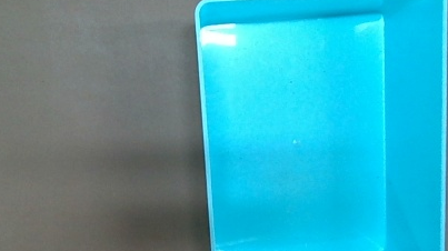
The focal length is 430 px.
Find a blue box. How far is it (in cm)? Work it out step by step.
Location: (416, 143)
Endpoints: (205, 157), (446, 140)
Span in the image = √((446 - 205)² + (157 - 140)²) = 242 px
True span ≈ 25.5 cm
Distance from the camera = focal length · true span / span in the image = 430 · 25.5 / 242 = 45.3 cm
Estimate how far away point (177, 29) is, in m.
0.51
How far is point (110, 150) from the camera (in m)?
0.52
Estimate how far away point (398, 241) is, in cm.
51.7
